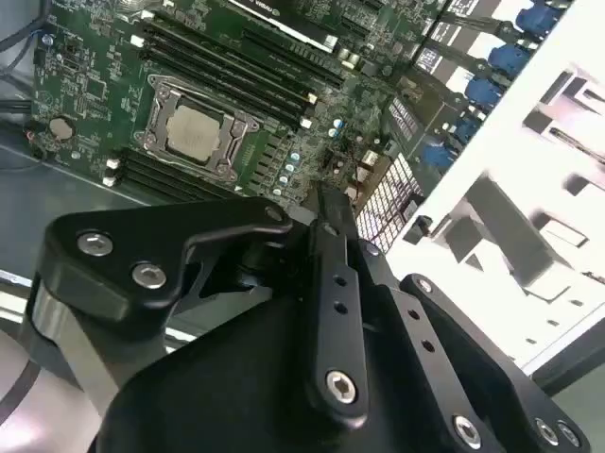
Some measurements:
Of pixel [566, 136] and pixel [261, 381], the one sitting further away is pixel [566, 136].
Judging by eye, pixel [415, 95] is twenty-six centimetres from the camera.
Of pixel [588, 202] and pixel [572, 15], the shallower in depth is pixel [572, 15].
In camera coordinates, pixel [56, 51] has a depth of thirty-one centimetres.
